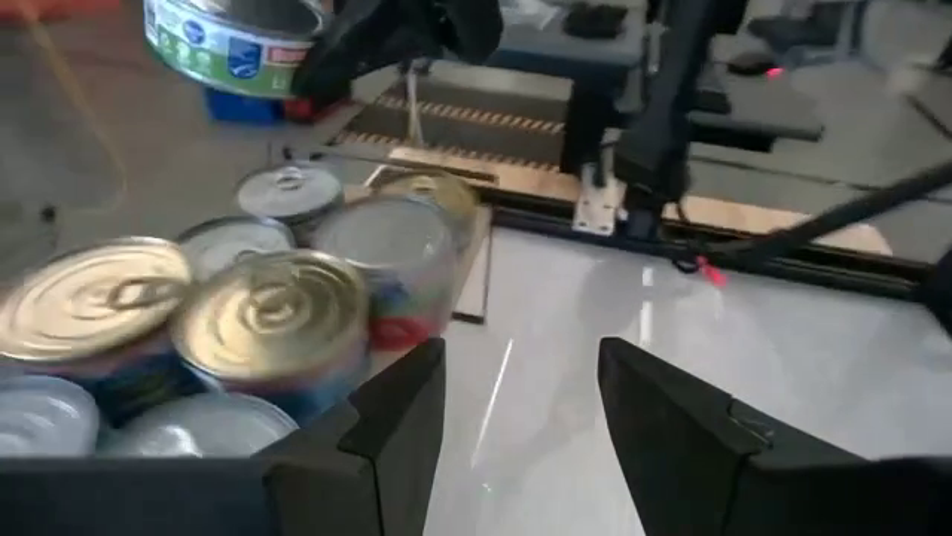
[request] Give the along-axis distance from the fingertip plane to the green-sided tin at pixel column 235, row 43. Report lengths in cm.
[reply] 14.3
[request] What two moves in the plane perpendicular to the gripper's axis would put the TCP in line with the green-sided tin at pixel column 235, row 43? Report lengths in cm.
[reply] left 12.2 and up 7.9
